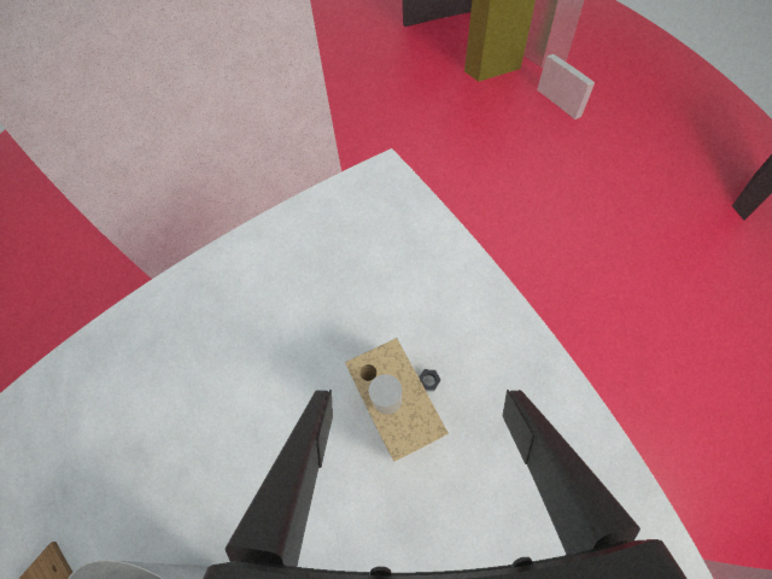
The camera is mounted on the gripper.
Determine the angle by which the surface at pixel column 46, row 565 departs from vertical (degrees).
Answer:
Approximately 89°
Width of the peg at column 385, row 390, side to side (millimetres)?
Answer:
Approximately 22mm
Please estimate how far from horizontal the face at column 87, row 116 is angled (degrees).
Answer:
Approximately 90°
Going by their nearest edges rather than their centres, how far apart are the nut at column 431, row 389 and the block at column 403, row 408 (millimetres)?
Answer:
Approximately 5mm
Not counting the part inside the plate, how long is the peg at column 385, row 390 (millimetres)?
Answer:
Approximately 46mm
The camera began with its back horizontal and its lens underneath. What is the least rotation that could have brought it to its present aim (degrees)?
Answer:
Approximately 26°
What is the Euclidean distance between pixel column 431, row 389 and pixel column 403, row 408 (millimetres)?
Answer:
Approximately 60mm
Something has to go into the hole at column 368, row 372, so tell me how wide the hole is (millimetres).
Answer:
Approximately 14mm
